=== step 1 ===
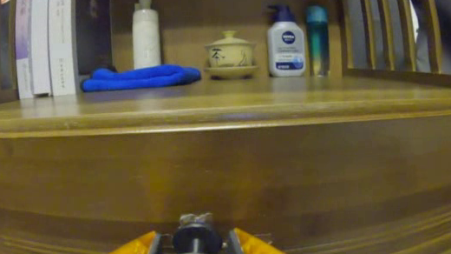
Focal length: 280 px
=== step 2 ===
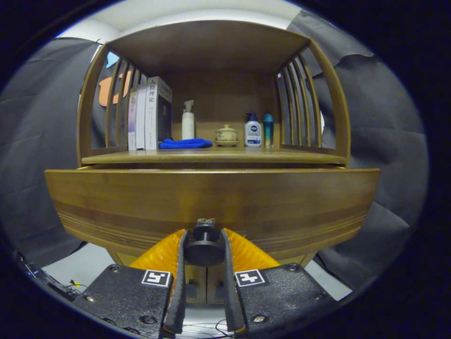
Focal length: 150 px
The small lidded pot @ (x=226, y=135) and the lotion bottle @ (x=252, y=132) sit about 3.9 inches from each other.
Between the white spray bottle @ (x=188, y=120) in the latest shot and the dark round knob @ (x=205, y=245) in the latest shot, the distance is 18.4 inches.
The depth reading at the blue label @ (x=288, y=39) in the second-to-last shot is 16.4 inches.
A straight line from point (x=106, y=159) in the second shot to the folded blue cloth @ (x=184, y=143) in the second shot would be 9.0 inches long.
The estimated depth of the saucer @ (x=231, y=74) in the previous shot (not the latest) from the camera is 15.5 inches.
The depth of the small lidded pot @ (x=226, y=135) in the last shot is 18.2 inches.
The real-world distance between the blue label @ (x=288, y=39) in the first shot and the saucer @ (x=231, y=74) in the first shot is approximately 4.7 inches.
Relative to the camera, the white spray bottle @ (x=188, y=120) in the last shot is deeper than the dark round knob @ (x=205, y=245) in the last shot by 14.6 inches.
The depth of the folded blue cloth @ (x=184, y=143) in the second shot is 15.9 inches.
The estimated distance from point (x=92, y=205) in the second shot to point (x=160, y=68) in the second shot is 22.6 inches.
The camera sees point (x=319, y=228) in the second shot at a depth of 6.4 inches.
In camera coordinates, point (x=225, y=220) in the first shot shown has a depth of 5.6 inches.
